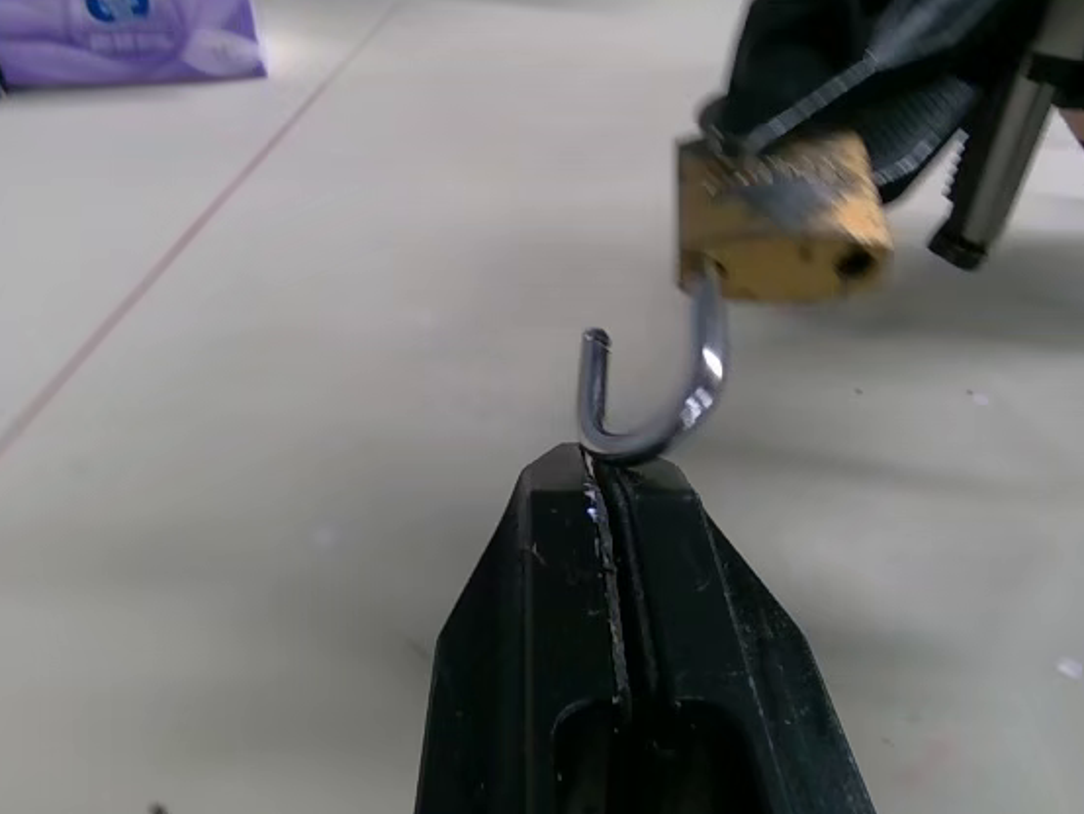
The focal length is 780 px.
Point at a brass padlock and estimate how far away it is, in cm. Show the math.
Location: (789, 224)
Opposite edges: (679, 223), (882, 215)
Size in the image = √((882 - 679)² + (223 - 215)²) = 203 px
Real size ≈ 2.4 cm
Depth = focal length × real size / size in the image = 780 × 2.4 / 203 = 9.2 cm
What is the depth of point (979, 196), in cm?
15.3
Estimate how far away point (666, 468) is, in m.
0.085
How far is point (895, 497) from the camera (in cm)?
21.3
